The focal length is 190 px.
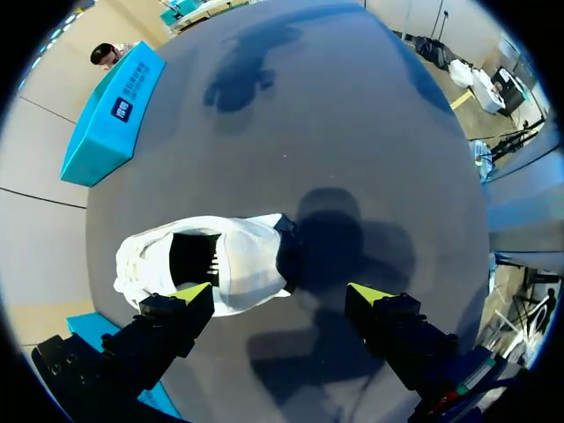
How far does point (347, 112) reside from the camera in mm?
214

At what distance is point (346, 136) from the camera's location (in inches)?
8.30

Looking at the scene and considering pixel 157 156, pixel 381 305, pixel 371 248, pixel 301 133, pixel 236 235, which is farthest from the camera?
pixel 157 156

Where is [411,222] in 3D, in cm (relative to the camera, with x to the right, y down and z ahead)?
(15.4, 0.8, 18.2)

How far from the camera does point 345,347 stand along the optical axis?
0.584ft

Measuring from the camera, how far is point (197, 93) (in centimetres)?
28.3

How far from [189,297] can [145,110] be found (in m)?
0.496

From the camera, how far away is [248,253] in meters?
0.111

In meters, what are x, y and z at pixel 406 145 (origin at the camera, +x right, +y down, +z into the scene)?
(0.166, -0.092, 0.191)

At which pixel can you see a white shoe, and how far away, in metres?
[237,268], 0.107 metres

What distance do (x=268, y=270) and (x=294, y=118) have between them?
0.204 m

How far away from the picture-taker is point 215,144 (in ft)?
0.824

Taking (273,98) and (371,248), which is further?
(273,98)

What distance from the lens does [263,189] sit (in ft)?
0.739

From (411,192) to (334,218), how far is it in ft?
0.348

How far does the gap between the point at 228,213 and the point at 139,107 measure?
0.393 m

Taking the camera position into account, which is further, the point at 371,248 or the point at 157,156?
the point at 157,156

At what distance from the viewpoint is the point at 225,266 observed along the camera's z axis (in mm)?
105
